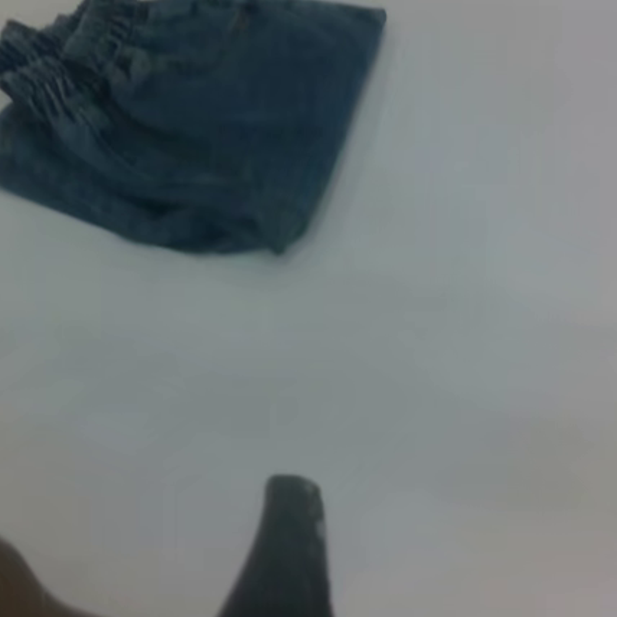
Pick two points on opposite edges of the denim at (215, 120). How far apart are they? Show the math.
True size ~ 24.1 cm
Edges: (7, 94), (343, 137)
Size in the image = sqrt((343 - 7)**2 + (137 - 94)**2) = 339 px
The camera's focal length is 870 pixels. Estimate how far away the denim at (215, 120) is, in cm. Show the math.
Distance from the camera = focal length * true size / size in the image = 870 * 24.1 / 339 = 61.8 cm
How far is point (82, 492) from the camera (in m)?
0.525
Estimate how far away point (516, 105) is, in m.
0.635
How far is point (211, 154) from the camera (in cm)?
60.9
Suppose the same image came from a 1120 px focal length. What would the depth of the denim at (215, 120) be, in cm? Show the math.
Distance from the camera = focal length * true size / size in the image = 1120 * 24.1 / 339 = 79.6 cm
